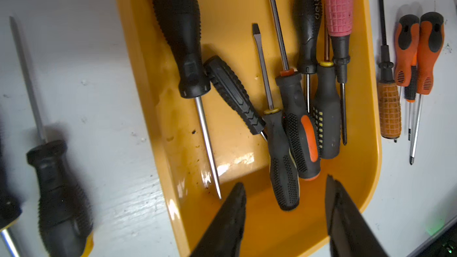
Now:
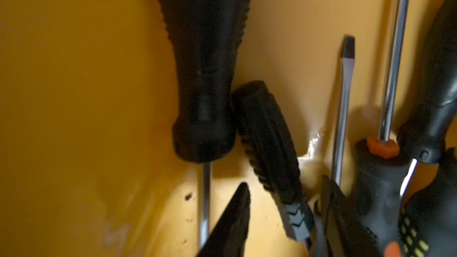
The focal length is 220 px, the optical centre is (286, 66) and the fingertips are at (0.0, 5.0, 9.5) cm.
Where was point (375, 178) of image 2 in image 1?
[285, 85]
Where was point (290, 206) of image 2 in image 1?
[249, 114]
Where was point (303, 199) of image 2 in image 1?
[255, 110]
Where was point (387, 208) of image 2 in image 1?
[296, 99]
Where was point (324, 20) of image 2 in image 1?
[239, 19]
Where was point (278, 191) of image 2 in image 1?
[239, 107]
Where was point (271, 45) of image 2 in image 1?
[217, 38]
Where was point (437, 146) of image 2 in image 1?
[311, 63]
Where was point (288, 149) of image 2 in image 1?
[238, 84]
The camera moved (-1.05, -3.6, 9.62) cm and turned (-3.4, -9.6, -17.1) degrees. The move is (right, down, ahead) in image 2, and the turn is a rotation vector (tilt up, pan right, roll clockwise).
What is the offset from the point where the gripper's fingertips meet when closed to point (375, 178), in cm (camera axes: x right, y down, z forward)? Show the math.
In image 1: (285, 85)
Lens distortion: small
With the camera's turn undone = (285, 85) rotated by (3.4, 9.6, 17.1) degrees = (318, 77)
Parallax in y = 77 - 178 = -101 px
Pixels from centre = 77 - 66 = 11 px
Depth = (focal length × move down - pixels from centre × move ahead) / parallax = (220 × (-3.6) - 11 × 9.62) / (-101) = (-792 - 105.82) / (-101) = -897.82 / (-101) = 8.9 cm
Right of the camera ≈ 3.6 cm
Down from the camera ≈ 4.2 cm
From the fingertips = (right, down, depth) - fingertips = (3.6, 4.2, 8.9) - (0.0, 5.0, 9.5) = (3.6, -0.8, -0.6) cm
Would closing now pinch that exact spot? maybe
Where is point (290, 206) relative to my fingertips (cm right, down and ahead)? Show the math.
In image 1: (249, 114)
Lens distortion: small
With the camera's turn undone = (249, 114) rotated by (3.4, 9.6, 17.1) degrees = (276, 93)
Parallax in y = 93 - 206 = -113 px
Pixels from centre = 93 - 66 = 27 px
Depth = (focal length × move down - pixels from centre × move ahead) / parallax = (220 × (-3.6) - 27 × 9.62) / (-113) = (-792 - 259.74) / (-113) = -1051.74 / (-113) = 9.3 cm
Right of the camera ≈ 0.2 cm
Down from the camera ≈ 5.5 cm
From the fingertips = (right, down, depth) - fingertips = (0.2, 5.5, 9.3) - (0.0, 5.0, 9.5) = (0.2, 0.5, -0.2) cm
Would closing now pinch that exact spot? yes
